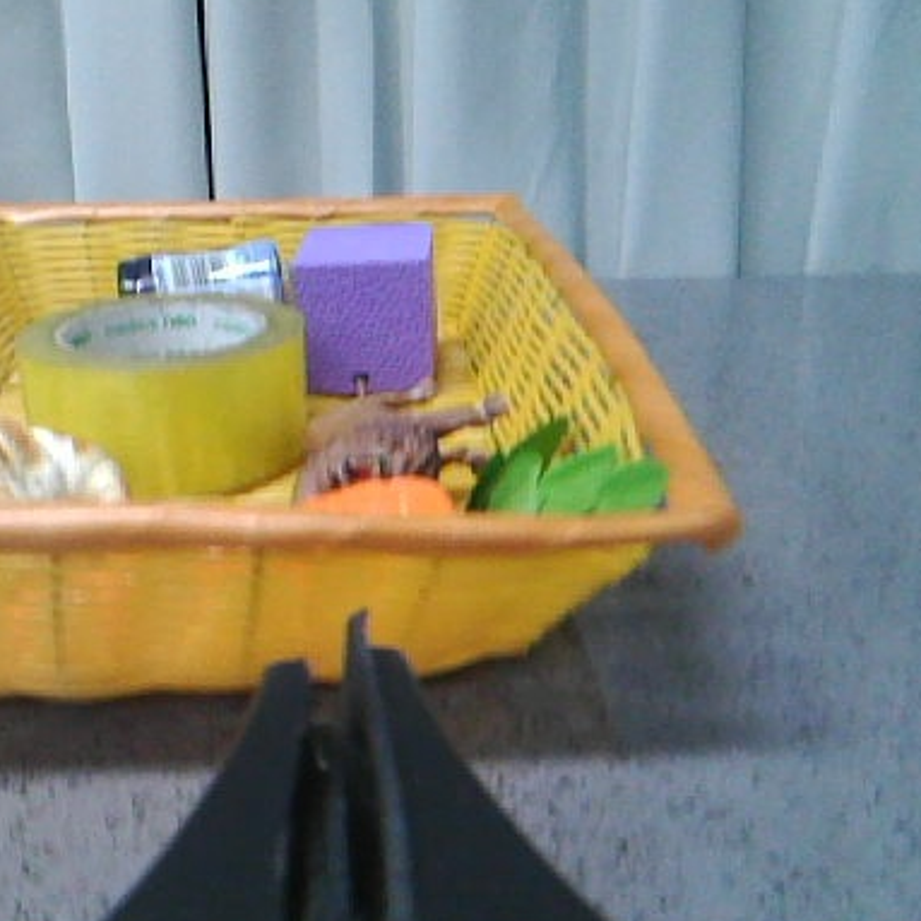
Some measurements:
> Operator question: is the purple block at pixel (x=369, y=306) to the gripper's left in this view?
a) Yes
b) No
b
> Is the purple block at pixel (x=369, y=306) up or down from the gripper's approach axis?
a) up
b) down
b
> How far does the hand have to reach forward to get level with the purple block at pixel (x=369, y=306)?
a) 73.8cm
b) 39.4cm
b
